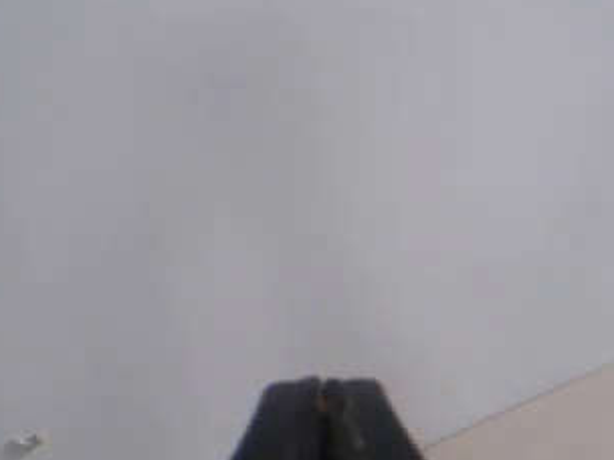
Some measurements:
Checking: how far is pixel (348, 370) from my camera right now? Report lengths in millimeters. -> 681
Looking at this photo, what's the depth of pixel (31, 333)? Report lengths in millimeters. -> 562
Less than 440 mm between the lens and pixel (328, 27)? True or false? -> false
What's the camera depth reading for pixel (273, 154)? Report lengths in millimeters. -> 594
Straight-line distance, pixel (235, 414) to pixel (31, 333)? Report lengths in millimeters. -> 152
